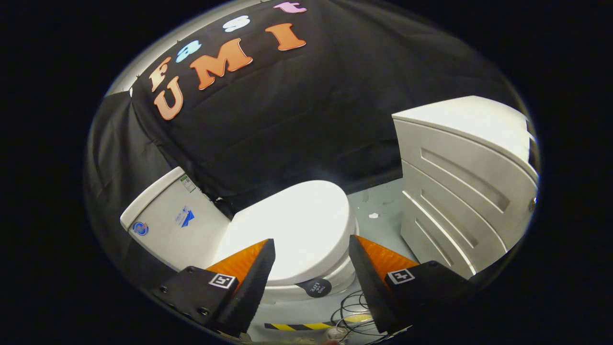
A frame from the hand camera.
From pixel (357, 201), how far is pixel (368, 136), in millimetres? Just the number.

477

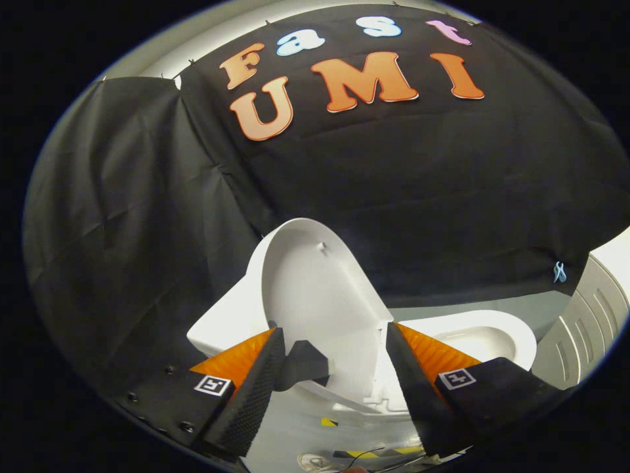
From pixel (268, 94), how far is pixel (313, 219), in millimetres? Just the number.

784

